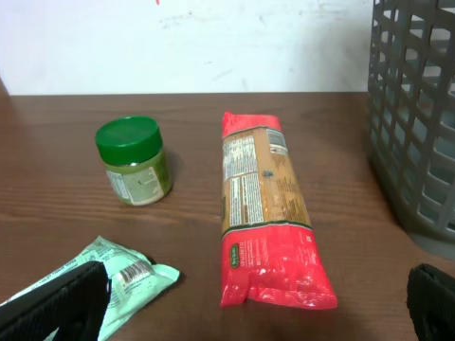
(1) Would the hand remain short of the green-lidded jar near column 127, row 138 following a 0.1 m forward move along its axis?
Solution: yes
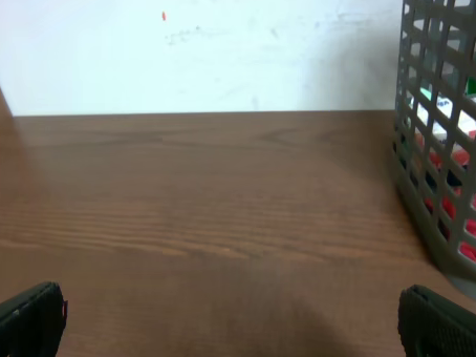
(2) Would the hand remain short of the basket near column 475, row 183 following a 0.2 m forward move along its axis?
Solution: no
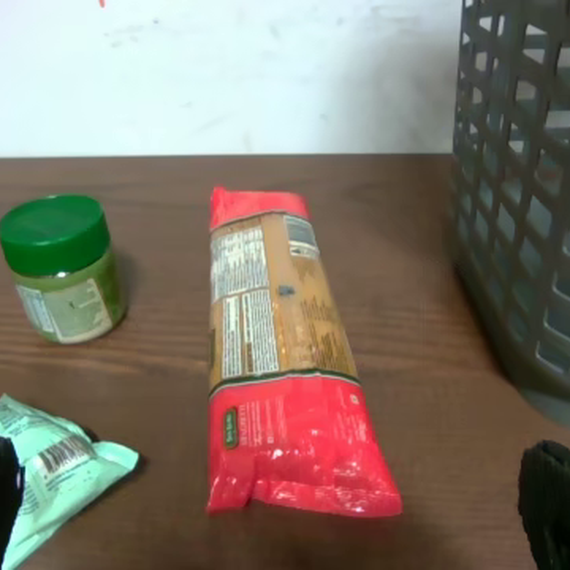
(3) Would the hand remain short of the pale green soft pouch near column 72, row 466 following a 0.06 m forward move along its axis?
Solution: yes
